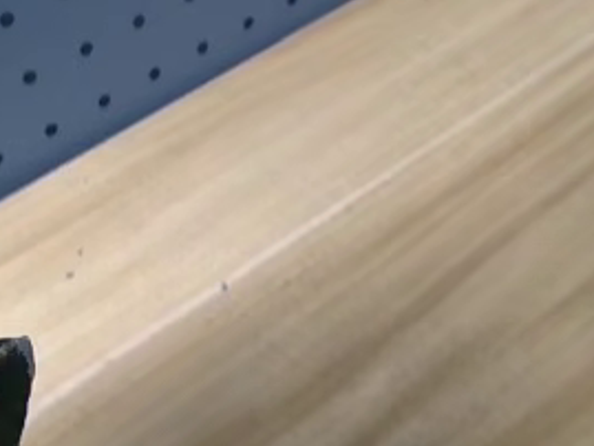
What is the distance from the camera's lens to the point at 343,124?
34.4 centimetres

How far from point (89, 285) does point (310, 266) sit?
0.08 m

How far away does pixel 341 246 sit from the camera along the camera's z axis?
29.8 cm

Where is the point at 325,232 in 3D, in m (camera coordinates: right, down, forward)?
(0.009, 0.004, 0.303)

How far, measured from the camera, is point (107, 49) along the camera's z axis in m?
0.34

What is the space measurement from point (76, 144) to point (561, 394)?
0.21 m

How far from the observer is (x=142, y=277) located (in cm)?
29.9

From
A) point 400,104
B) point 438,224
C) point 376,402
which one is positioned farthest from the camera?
point 400,104

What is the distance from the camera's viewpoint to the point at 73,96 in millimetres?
338

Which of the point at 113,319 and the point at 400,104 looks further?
the point at 400,104

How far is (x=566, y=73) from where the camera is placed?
0.35 metres

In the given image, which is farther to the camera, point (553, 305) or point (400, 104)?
point (400, 104)

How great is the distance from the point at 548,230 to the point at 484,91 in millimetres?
78

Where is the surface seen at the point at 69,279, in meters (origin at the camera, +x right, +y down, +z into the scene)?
(-0.080, 0.020, 0.302)

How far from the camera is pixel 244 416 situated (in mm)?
255

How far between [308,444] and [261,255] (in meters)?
0.08

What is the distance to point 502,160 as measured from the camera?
321mm

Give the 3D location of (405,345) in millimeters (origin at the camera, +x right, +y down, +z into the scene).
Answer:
(33, 38, 267)

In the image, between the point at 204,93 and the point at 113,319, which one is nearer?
the point at 113,319

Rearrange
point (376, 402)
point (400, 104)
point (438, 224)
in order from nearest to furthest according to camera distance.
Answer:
1. point (376, 402)
2. point (438, 224)
3. point (400, 104)

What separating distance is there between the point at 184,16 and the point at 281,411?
0.576 ft

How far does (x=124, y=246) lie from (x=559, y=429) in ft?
0.52

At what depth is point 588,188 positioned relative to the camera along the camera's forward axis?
1.007 ft
